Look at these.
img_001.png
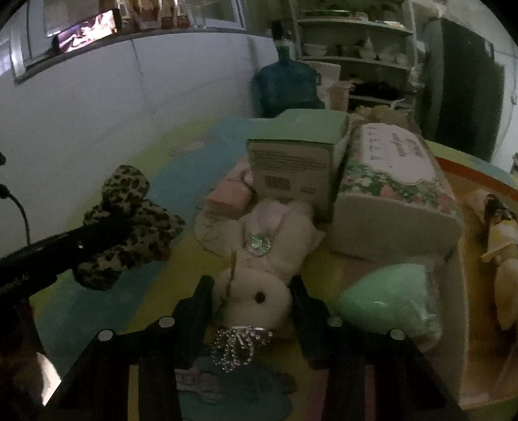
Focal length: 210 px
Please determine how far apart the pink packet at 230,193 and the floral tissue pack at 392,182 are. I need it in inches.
5in

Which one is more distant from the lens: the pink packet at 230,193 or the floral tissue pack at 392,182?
the pink packet

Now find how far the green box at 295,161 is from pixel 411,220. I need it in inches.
3in

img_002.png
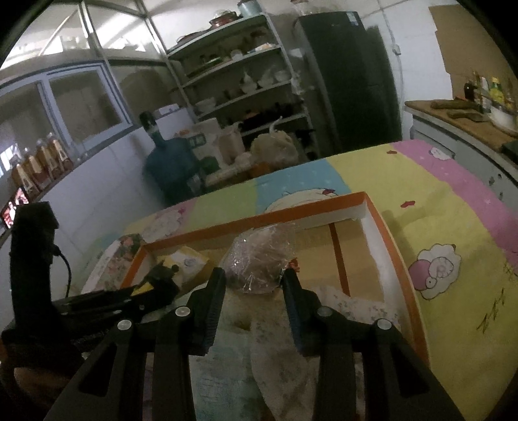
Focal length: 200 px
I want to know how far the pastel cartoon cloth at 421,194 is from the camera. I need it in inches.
7in

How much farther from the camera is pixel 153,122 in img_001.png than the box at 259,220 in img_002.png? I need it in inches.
8in

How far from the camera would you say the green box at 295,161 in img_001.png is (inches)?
6in

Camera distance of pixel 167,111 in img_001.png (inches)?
17in

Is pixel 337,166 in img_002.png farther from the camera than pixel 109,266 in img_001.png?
yes

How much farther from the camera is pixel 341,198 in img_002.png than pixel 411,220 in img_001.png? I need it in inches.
3in

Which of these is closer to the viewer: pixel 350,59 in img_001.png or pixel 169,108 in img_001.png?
pixel 169,108 in img_001.png

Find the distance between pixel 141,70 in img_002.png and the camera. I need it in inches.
43in

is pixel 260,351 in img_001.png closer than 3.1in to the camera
no

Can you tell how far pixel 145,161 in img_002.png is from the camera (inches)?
36in

